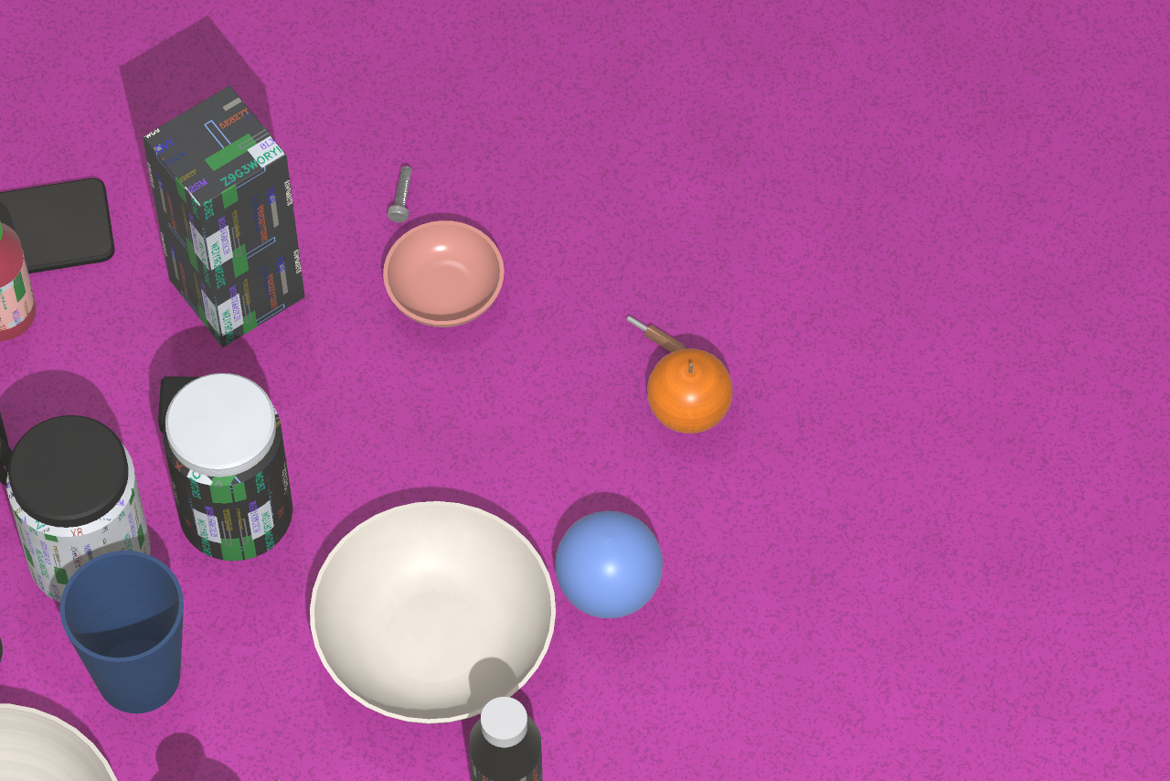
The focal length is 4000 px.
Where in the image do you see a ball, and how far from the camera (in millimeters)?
(609, 564), 2684 millimeters

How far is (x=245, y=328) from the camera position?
9.332ft

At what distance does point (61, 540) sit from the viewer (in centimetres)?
265.3

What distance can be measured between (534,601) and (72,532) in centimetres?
31.7

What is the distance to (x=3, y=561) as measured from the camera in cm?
276.5

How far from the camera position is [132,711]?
2.704 meters

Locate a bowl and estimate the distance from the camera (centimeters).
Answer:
(432, 612), 274.0 centimeters

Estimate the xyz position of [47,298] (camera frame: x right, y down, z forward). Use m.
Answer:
(-0.385, -0.066, 2.866)

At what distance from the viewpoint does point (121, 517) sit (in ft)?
8.728

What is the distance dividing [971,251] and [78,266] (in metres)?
0.643

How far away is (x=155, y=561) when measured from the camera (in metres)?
2.643

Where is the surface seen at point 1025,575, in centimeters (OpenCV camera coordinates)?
(30.3, 12.8, 275.6)

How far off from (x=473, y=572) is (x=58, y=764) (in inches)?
12.32

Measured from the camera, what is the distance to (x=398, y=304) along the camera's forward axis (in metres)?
2.834

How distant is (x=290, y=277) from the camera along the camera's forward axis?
2.829 meters

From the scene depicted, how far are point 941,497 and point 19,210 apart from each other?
69.6cm
